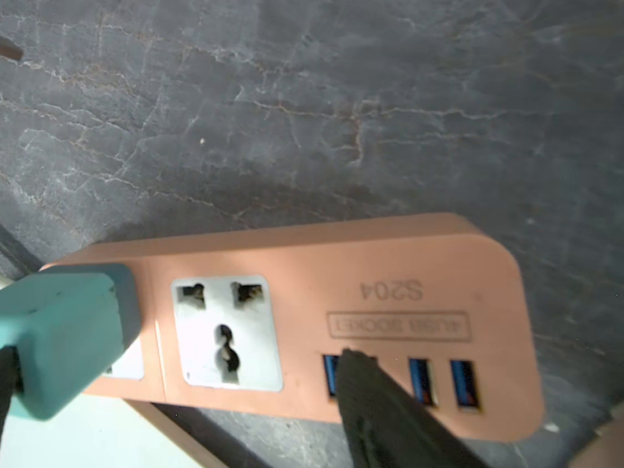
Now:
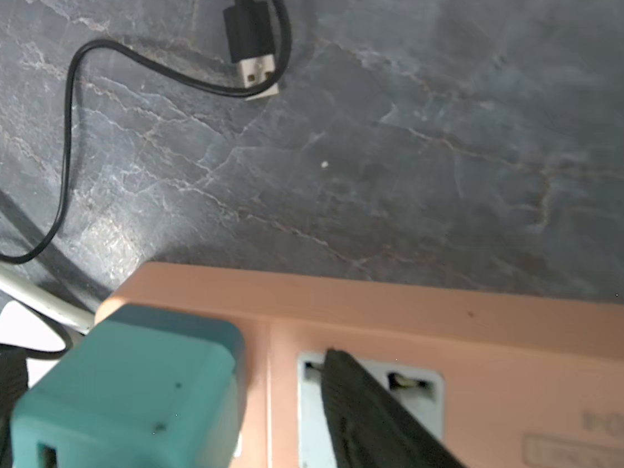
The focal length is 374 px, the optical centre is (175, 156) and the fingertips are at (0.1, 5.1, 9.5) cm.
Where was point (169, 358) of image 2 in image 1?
[60, 282]
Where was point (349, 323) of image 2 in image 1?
[201, 251]
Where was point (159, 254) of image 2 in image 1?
[96, 237]
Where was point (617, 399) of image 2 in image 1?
[378, 269]
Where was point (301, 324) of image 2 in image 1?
[169, 258]
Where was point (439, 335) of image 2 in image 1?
[261, 247]
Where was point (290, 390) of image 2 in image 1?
[169, 314]
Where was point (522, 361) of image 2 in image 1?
[314, 254]
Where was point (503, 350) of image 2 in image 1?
[301, 248]
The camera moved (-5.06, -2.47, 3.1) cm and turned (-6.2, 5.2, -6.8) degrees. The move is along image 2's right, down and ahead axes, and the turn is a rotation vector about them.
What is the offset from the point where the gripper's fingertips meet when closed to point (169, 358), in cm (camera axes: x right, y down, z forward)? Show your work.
Same point in image 1: (60, 282)
Lens distortion: small
Corrected for the turn = (60, 282) rotated by (6.2, -5.2, 6.8) degrees = (14, 225)
Shift in x = 14 - 169 = -155 px
Pixels from centre = 14 - 175 = -161 px
Depth = (focal length * move right - pixels from centre * move ahead) / shift = (374 * (-5.06) - (-161) * 3.1) / (-155) = (-1892.44 - (-499.1)) / (-155) = -1393.34 / (-155) = 9.0 cm
Right of the camera ≈ -0.2 cm
Down from the camera ≈ 4.5 cm
Offset = (right, down, depth) - fingertips = (-0.2, 4.5, 9.0) - (0.1, 5.1, 9.5) = (-0.3, -0.6, -0.5) cm
Would closing now pinch that exact spot? yes
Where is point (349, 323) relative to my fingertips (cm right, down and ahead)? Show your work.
Same point in image 1: (201, 251)
Lens distortion: small
Corrected for the turn = (201, 251) rotated by (6.2, -5.2, 6.8) degrees = (158, 209)
Shift in x = 158 - 349 = -191 px
Pixels from centre = 158 - 175 = -17 px
Depth = (focal length * move right - pixels from centre * move ahead) / shift = (374 * (-5.06) - (-17) * 3.1) / (-191) = (-1892.44 - (-52.7)) / (-191) = -1839.74 / (-191) = 9.6 cm
Right of the camera ≈ 4.5 cm
Down from the camera ≈ 4.0 cm
Offset = (right, down, depth) - fingertips = (4.5, 4.0, 9.6) - (0.1, 5.1, 9.5) = (4.4, -1.1, 0.1) cm
Would closing now pinch that exact spot? maybe
